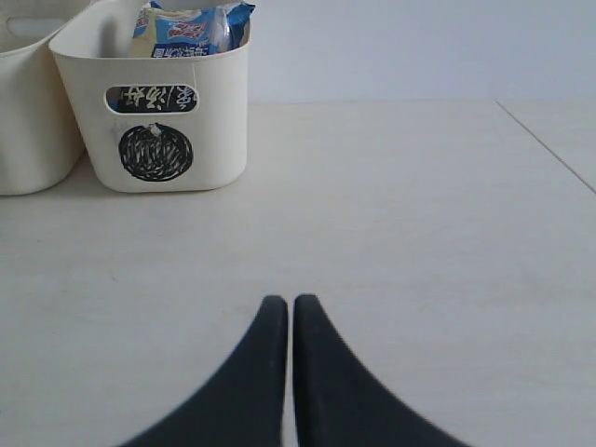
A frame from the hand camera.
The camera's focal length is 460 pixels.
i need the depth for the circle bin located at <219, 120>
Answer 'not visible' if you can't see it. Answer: 42.7cm.
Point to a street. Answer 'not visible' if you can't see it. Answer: not visible
